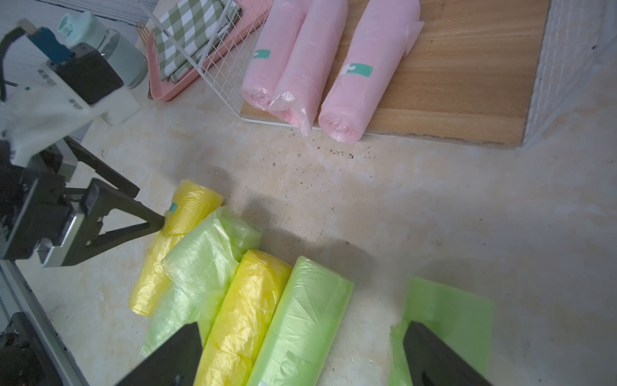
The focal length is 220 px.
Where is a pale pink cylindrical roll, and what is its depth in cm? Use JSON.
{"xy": [388, 27], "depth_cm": 18.6}
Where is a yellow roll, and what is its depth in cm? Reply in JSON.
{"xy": [243, 320], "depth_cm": 17.1}
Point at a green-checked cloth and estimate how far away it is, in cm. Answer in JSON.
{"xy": [189, 22], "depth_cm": 39.7}
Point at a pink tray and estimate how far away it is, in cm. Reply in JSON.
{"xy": [164, 90], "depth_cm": 39.5}
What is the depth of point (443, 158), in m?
0.190
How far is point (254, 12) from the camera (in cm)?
34.8
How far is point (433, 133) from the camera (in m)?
0.190
